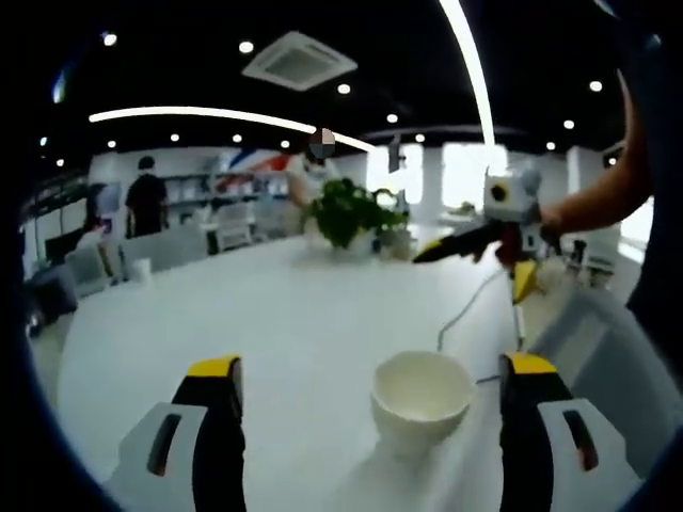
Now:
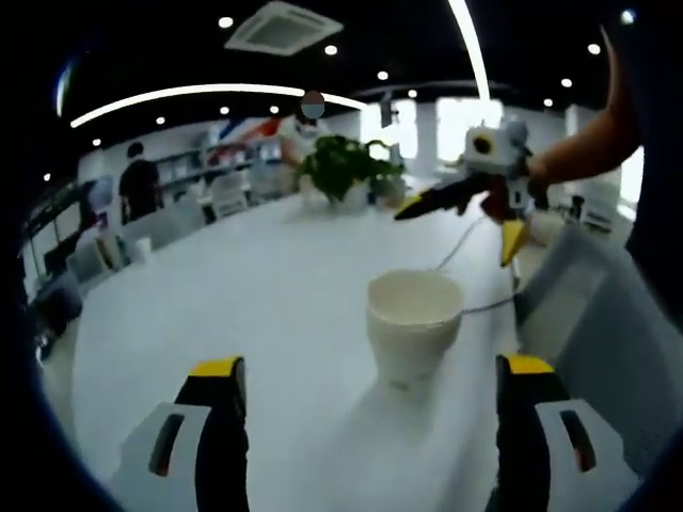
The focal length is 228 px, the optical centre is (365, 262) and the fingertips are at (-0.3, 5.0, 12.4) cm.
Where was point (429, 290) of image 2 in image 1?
[436, 375]
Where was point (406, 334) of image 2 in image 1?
[409, 422]
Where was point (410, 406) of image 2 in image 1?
[409, 474]
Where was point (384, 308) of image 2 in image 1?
[390, 395]
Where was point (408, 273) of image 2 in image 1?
[415, 355]
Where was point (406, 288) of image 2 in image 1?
[413, 371]
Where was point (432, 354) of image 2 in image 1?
[434, 440]
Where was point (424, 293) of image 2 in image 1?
[431, 378]
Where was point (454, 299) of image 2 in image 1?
[462, 386]
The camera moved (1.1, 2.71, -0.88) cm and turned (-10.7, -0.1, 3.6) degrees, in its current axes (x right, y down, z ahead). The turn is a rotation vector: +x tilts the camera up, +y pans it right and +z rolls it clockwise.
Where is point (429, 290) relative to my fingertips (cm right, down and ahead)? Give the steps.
In image 1: (436, 375)
Lens distortion: too large to triangulate
Depth ≈ 16.2 cm
Right of the camera ≈ 4.7 cm
Down from the camera ≈ 2.1 cm
From the fingertips = (right, down, depth) − fingertips = (4.7, 2.1, 16.2) − (-0.3, 5.0, 12.4) = (5.0, -2.9, 3.8) cm
Between the fingers? no
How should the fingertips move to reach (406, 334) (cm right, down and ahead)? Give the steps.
In image 1: (409, 422)
Lens distortion: too large to triangulate
Depth ≈ 13.4 cm
Right of the camera ≈ 2.5 cm
Down from the camera ≈ 4.4 cm
From the fingertips = (right, down, depth) − fingertips = (2.5, 4.4, 13.4) − (-0.3, 5.0, 12.4) = (2.8, -0.6, 1.0) cm
Between the fingers? maybe
